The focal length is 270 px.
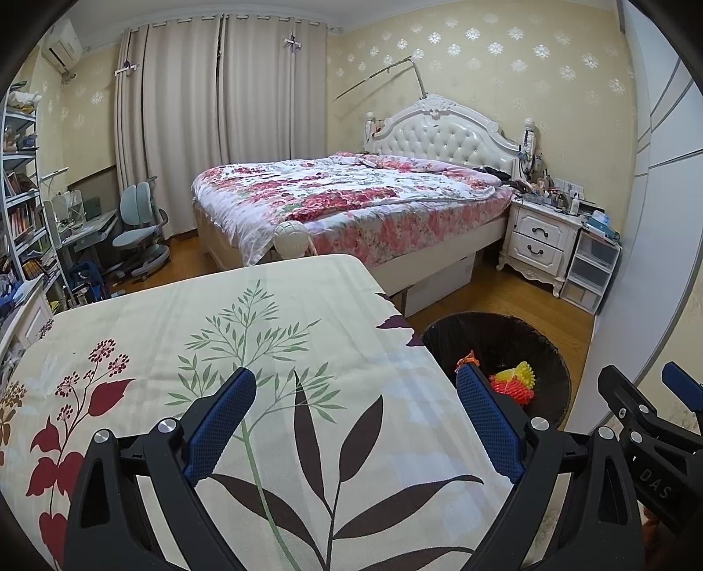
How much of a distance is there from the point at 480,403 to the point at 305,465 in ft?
0.518

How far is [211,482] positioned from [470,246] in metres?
1.546

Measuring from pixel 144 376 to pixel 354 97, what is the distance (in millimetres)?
3552

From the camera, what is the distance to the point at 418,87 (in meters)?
2.062

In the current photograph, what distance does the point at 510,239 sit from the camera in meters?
1.649

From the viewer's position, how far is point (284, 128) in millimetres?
2622

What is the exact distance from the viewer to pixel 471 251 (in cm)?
146.3

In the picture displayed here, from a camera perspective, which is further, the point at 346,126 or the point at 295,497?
the point at 346,126

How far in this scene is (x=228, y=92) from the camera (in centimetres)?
199.6

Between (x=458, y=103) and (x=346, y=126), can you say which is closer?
(x=458, y=103)

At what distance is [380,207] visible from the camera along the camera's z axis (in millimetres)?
894

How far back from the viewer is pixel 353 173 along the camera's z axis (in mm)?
1438

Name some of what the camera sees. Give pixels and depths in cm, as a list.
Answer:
- desk chair (136, 233): 171.4 cm
- leaf-print cloth (264, 334): 31.4 cm
- bed (352, 202): 87.4 cm

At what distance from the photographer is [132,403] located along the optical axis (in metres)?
0.204

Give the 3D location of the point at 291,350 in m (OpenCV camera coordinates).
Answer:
(-0.069, 0.062, 0.293)

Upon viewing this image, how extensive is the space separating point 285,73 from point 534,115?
261.7 centimetres

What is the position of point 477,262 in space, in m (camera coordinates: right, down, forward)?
(0.887, -0.240, 1.777)

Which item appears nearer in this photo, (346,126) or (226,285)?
(226,285)
